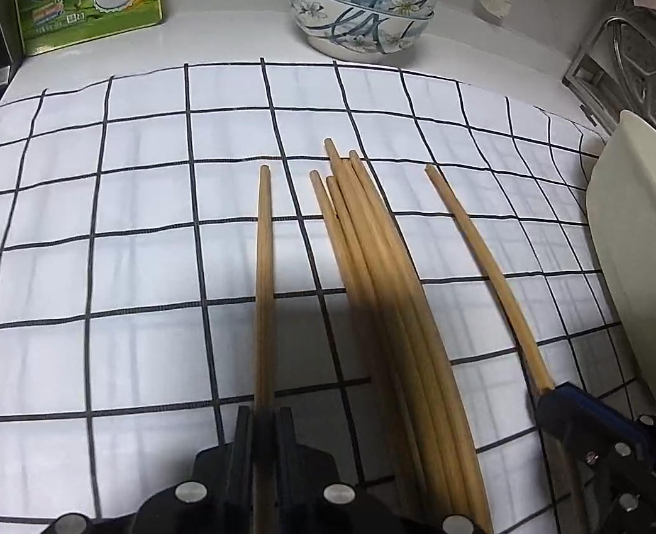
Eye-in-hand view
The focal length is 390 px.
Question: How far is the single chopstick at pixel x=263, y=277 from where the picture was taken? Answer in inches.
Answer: Its depth is about 6.0 in.

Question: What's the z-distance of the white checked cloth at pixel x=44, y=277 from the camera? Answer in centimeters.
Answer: Roughly 12.8 cm from the viewpoint.

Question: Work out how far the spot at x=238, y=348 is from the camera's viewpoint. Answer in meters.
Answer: The spot at x=238, y=348 sits about 0.136 m away.

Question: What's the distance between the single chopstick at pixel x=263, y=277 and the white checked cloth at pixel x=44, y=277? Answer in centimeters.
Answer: Estimated: 9.4 cm.

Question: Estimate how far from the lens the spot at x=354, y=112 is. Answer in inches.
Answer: 8.8 in or so.

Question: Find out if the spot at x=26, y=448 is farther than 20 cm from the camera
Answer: No.

